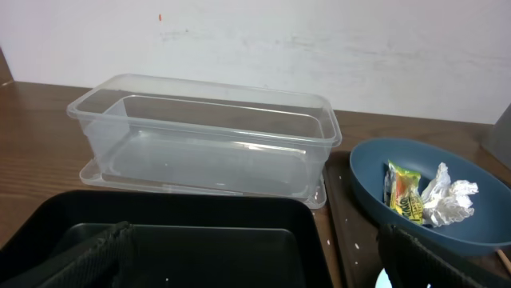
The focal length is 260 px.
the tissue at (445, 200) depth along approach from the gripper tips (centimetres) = 18.6
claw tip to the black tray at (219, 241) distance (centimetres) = 20.0
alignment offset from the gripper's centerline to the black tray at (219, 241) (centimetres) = left: 4.1; down: 14.4
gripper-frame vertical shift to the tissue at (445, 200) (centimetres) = down: 13.1
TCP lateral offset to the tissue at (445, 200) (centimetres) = right: 23.5
